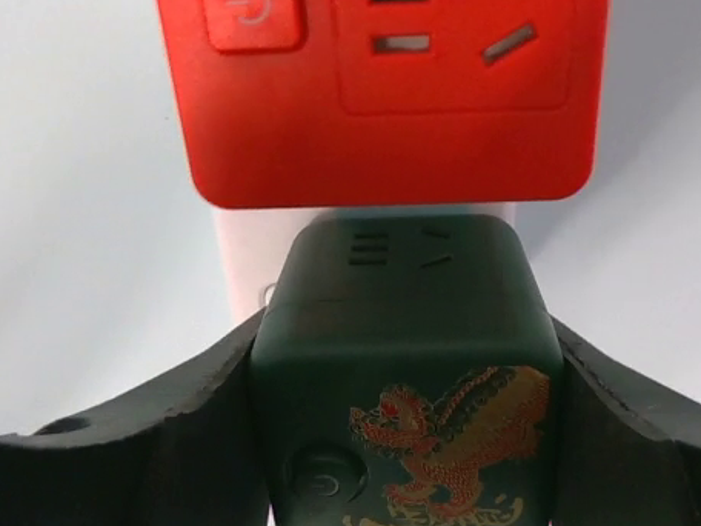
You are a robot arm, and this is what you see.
Operator: Depth estimate for the dark green cube plug at x=401, y=394, please.
A: 10.8 inches
B: 3.8 inches
C: 2.2 inches
D: 6.4 inches
Robot: B
Operator: Does the red cube plug at x=382, y=23 appear closer to the camera than the surface at x=352, y=371 in this picture?
A: No
B: Yes
Robot: B
Operator: Less than 5 inches between the lens and the white power strip at x=254, y=272?
A: Yes
B: No
Robot: B
Operator: Check whether the distance from the camera to the surface at x=504, y=519 is below 5 inches.
A: Yes
B: No
Robot: A
Operator: Give the depth of the surface at x=19, y=253 relative to the camera.
A: 12.3 inches
B: 19.2 inches
C: 5.1 inches
D: 7.9 inches
Robot: D
Operator: So how far away from us is the surface at x=62, y=439 in this picture?
A: 4.8 inches
B: 1.3 inches
C: 2.5 inches
Robot: C
Operator: The red cube plug at x=382, y=23 from the white power strip at x=254, y=272, distance?
A: 3.4 inches
B: 1.9 inches
Robot: A
